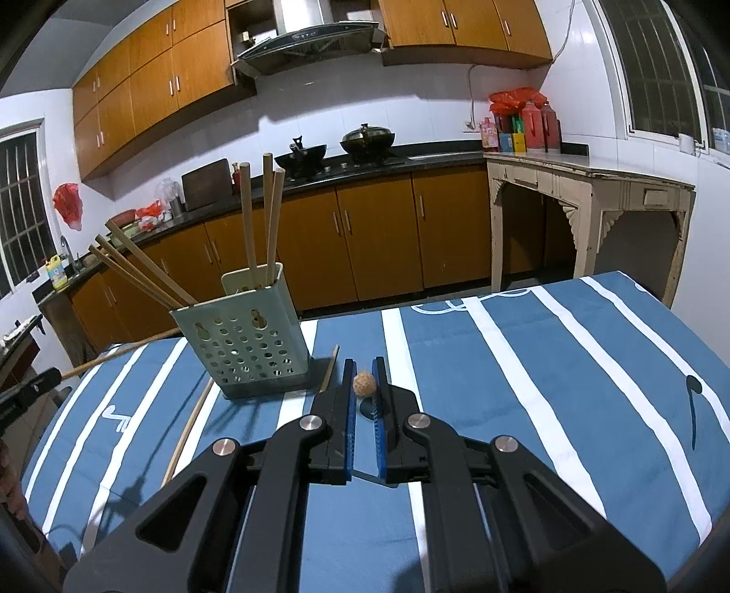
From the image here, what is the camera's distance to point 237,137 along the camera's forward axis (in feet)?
5.428

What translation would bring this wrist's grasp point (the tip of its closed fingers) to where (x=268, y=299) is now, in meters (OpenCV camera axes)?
(-0.095, -0.034, 0.137)

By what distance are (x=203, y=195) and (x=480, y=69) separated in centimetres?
227.1

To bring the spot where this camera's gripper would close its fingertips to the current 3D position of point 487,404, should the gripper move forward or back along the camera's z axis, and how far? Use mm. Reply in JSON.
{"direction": "forward", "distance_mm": 136}

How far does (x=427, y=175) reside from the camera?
1310 millimetres

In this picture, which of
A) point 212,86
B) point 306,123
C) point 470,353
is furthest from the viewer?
point 306,123

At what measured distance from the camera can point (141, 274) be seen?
0.218 metres

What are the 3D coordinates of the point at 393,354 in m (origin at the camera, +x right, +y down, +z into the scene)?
(0.037, 0.077, 0.365)

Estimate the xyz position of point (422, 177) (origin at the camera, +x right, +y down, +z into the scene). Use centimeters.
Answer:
(29.0, -59.9, 131.4)

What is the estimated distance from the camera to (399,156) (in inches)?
69.40

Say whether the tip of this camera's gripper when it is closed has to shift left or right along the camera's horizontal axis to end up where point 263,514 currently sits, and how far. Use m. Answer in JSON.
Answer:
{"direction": "left", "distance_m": 0.022}

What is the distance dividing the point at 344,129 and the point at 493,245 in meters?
1.233

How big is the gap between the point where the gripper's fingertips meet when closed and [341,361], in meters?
0.248

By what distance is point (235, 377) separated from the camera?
31.9cm

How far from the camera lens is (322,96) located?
61.23 inches

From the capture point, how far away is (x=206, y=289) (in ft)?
5.197

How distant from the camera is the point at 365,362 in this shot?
1.178 feet

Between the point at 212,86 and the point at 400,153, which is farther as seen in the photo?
the point at 400,153

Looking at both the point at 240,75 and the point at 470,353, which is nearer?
the point at 470,353

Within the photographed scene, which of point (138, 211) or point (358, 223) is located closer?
point (358, 223)

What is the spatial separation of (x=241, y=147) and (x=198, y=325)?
1.935 metres

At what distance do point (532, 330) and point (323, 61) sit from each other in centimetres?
204.6

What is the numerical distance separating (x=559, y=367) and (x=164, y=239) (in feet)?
6.267

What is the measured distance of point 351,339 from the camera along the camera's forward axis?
1.344ft

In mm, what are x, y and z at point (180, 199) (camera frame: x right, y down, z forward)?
(-1457, -768, 1792)

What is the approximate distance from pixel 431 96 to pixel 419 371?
1.964 m

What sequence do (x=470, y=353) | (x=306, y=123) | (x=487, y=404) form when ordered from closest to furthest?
1. (x=487, y=404)
2. (x=470, y=353)
3. (x=306, y=123)
